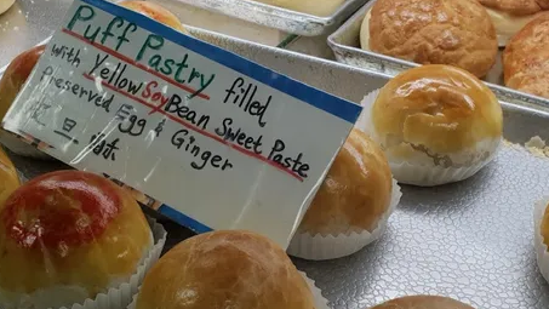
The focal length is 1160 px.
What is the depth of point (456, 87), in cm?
53.2
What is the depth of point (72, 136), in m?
0.50
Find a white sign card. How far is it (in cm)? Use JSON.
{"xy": [181, 121], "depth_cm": 48.0}
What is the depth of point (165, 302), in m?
0.43
